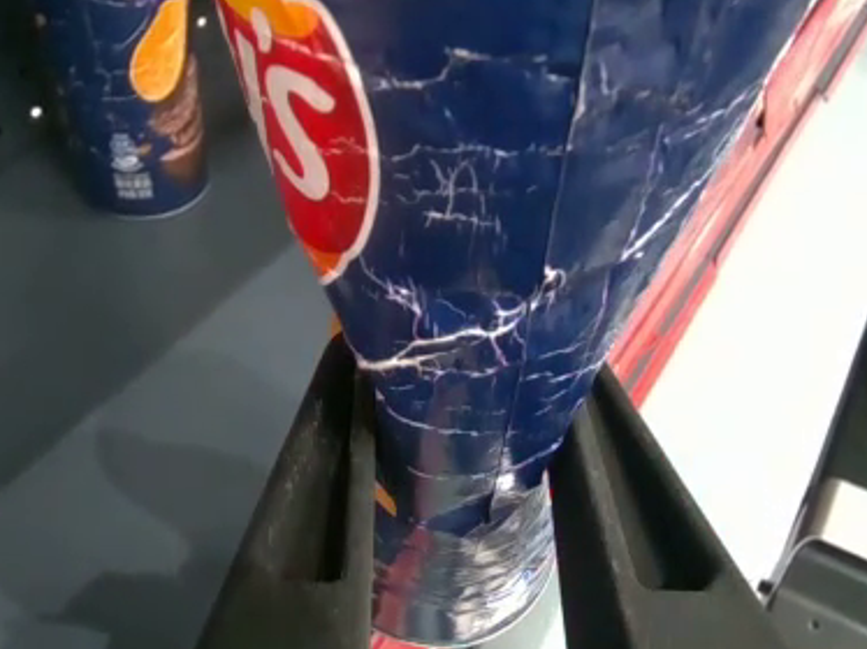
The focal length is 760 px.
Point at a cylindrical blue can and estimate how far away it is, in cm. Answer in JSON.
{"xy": [110, 12], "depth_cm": 28.8}
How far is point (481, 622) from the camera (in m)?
0.13
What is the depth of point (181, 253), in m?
0.37
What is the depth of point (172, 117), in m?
0.34
